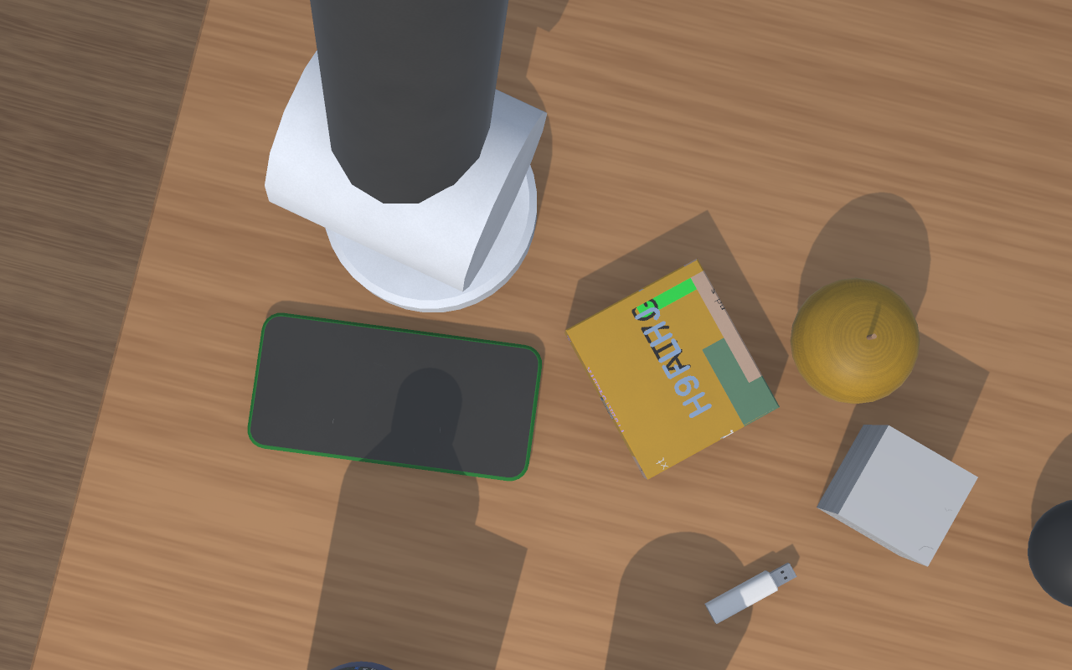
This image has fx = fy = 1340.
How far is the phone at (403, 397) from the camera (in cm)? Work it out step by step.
Actual size ≈ 15.1 cm
Endpoints: (254, 378), (534, 415)
Apparent size = √((534 − 254)² + (415 − 378)²) = 282 px
Depth = focal length × actual size / apparent size = 1340 × 15.1 / 282 = 71.8 cm
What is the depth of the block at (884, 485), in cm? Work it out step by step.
Actual size ≈ 6.5 cm
Endpoints: (842, 461), (951, 523)
Apparent size = √((951 − 842)² + (523 − 461)²) = 125 px
Depth = focal length × actual size / apparent size = 1340 × 6.5 / 125 = 69.7 cm
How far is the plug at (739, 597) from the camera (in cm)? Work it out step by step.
Actual size ≈ 5.0 cm
Endpoints: (710, 613), (793, 568)
Apparent size = √((793 − 710)² + (613 − 568)²) = 94 px
Depth = focal length × actual size / apparent size = 1340 × 5.0 / 94 = 71.3 cm
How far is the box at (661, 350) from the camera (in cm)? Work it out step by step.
Actual size ≈ 8.8 cm
Endpoints: (630, 294), (712, 443)
Apparent size = √((712 − 630)² + (443 − 294)²) = 170 px
Depth = focal length × actual size / apparent size = 1340 × 8.8 / 170 = 69.4 cm
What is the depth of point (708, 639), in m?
0.717
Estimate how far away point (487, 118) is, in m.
0.517
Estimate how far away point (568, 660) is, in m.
0.716
